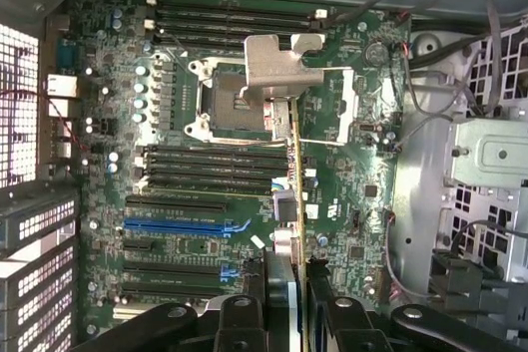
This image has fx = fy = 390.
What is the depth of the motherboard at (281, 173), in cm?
34.9
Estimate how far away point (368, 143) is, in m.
0.354
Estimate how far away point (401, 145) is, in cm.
35.7
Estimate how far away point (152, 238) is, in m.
0.357
